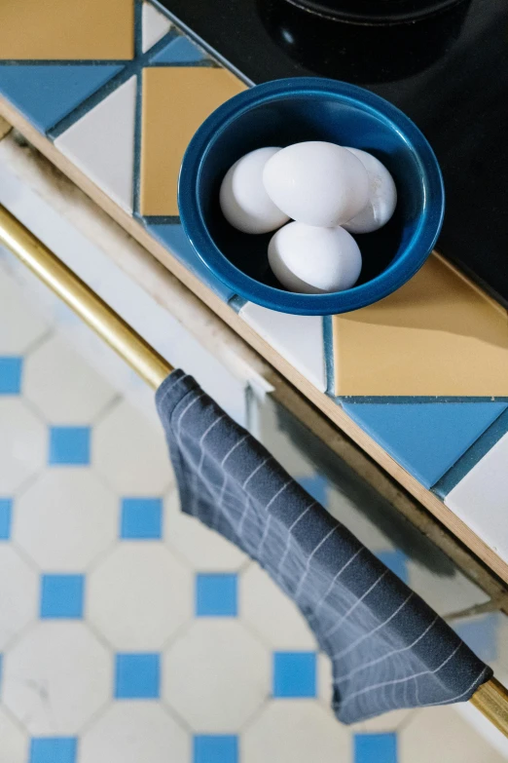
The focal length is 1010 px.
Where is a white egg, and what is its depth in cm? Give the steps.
Pixel: (316, 183)
Edge pixels: (264, 171), (368, 195)
Apparent span = √((368 - 264)² + (195 - 171)²) = 107 px
Physical span ≈ 5.8 cm
Depth = focal length · physical span / apparent span = 1010 · 5.8 / 107 = 54.7 cm
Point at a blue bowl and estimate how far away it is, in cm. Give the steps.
Pixel: (295, 126)
Edge pixels: (180, 171), (443, 204)
Apparent span = √((443 - 180)² + (204 - 171)²) = 265 px
Physical span ≈ 15.0 cm
Depth = focal length · physical span / apparent span = 1010 · 15.0 / 265 = 57.2 cm
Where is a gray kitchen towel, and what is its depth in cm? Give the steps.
Pixel: (313, 566)
Edge pixels: (159, 388), (445, 704)
Apparent span = √((445 - 159)² + (704 - 388)²) = 426 px
Physical span ≈ 26.5 cm
Depth = focal length · physical span / apparent span = 1010 · 26.5 / 426 = 62.8 cm
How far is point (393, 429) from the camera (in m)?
0.614
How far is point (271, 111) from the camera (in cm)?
58.0
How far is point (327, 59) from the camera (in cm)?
63.8
